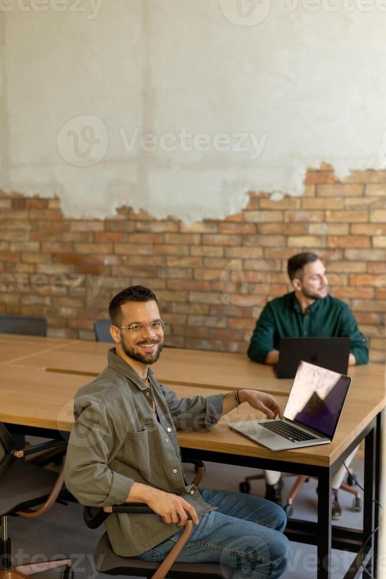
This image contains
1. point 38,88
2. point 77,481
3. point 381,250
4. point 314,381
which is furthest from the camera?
point 38,88

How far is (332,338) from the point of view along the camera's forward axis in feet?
10.0

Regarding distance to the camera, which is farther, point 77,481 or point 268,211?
point 268,211

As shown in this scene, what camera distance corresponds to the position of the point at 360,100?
4.18m

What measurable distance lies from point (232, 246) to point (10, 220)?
76.2 inches

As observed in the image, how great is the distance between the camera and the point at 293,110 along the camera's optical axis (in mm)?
4340

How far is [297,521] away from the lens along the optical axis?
2854 mm

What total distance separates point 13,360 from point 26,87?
2.55m

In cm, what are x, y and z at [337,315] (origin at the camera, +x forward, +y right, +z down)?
(362, 81, 14)

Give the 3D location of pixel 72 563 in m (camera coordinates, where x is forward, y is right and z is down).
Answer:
(2.88, -0.54, 1.22)

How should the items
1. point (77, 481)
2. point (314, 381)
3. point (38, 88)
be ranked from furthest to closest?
point (38, 88), point (314, 381), point (77, 481)

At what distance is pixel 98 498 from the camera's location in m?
1.94

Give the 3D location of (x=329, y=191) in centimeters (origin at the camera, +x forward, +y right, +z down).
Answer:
(429, 91, -65)

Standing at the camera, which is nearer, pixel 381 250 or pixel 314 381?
pixel 314 381

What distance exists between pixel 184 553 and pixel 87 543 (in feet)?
4.00

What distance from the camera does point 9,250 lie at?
5.37 m

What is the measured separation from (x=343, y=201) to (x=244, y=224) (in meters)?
0.71

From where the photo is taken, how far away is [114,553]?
2025 millimetres

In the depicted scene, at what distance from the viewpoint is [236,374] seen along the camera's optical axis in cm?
332

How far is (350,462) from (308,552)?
77 centimetres

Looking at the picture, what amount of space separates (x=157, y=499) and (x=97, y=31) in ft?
12.9

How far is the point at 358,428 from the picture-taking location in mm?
2457

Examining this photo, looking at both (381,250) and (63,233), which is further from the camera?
(63,233)
